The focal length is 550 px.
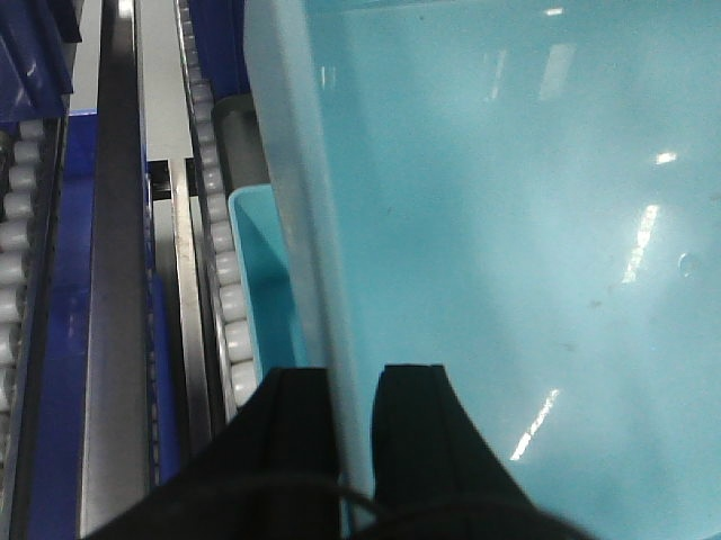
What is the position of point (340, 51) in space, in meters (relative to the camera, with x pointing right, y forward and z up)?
(-0.003, 0.216, 0.075)

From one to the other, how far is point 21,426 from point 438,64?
385mm

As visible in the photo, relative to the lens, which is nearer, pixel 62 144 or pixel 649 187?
pixel 649 187

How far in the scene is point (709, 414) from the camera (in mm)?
204

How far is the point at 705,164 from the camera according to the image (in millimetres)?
221

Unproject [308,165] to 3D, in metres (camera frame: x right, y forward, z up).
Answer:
(-0.008, 0.109, 0.016)

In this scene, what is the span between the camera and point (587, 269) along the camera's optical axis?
0.208 metres

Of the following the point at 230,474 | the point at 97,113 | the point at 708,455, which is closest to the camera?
the point at 230,474

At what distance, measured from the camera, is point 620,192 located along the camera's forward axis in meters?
0.215

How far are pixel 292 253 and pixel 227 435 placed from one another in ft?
0.202

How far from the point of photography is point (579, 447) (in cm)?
19.3

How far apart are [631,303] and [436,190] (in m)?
0.084

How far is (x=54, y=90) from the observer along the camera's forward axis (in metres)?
0.579

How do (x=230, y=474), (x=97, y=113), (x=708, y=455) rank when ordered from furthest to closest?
(x=97, y=113) → (x=708, y=455) → (x=230, y=474)

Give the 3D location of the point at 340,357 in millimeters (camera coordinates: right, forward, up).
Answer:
(-1, 98, -20)

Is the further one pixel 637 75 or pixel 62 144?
pixel 62 144

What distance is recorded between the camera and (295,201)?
0.122 meters

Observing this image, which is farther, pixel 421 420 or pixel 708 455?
pixel 708 455

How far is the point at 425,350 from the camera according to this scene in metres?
0.196

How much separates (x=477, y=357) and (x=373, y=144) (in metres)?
0.087

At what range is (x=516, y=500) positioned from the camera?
7.2 centimetres

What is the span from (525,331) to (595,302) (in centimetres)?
3.0

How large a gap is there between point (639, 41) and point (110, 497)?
0.360 m
